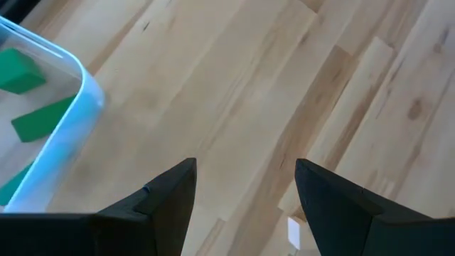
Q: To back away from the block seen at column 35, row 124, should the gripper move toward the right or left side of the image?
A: Right
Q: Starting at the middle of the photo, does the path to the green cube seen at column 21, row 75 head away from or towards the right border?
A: Away from
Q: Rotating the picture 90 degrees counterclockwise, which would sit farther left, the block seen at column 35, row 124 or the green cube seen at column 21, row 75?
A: The green cube
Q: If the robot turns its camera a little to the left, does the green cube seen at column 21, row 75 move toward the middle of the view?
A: Yes
